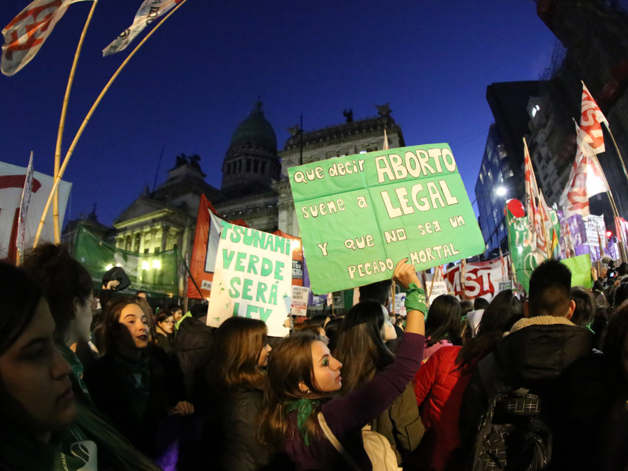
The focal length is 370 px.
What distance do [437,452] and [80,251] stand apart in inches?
347

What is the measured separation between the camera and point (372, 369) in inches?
93.6

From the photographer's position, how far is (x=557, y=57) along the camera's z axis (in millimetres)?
39681

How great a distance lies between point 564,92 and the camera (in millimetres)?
37570

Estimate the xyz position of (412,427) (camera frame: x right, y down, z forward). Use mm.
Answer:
(604, 1166, 2241)

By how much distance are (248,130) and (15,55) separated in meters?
60.6

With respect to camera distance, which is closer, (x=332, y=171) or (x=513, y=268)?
(x=332, y=171)

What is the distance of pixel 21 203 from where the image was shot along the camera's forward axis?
15.9ft

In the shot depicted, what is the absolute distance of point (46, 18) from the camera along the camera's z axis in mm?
4744

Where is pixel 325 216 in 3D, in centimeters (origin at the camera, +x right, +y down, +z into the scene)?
(10, -16, 319)

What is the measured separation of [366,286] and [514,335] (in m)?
2.12

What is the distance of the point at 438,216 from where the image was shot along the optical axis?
3177mm

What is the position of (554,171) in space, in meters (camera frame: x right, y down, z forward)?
(28.75, -7.73, 43.67)

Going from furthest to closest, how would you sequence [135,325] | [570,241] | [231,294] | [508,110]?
[508,110]
[570,241]
[231,294]
[135,325]

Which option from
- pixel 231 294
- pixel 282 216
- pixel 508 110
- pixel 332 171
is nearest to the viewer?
pixel 332 171

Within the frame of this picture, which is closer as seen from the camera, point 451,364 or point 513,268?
point 451,364

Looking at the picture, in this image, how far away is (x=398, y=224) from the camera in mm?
3112

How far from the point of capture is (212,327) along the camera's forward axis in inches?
166

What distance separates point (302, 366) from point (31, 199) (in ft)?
17.5

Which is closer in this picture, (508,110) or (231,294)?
(231,294)

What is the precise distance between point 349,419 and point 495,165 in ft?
241

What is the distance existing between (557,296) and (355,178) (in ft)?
5.89

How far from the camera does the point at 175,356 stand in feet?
11.3
